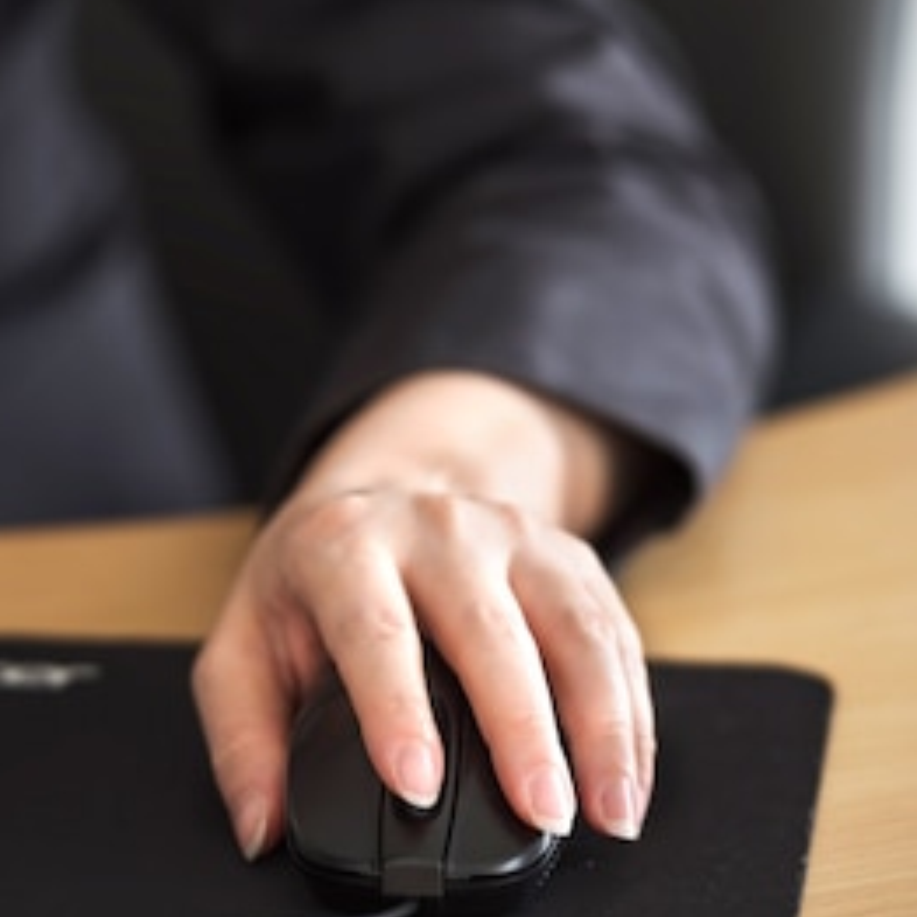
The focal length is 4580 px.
For this image, determine the depth of the black mouse pad.

98.0 cm

Q: distance between the black mouse pad at (159, 855) and the black mouse at (400, 831)?

6.5 cm

What is the depth value of the black mouse at (400, 831)?

94.2 cm

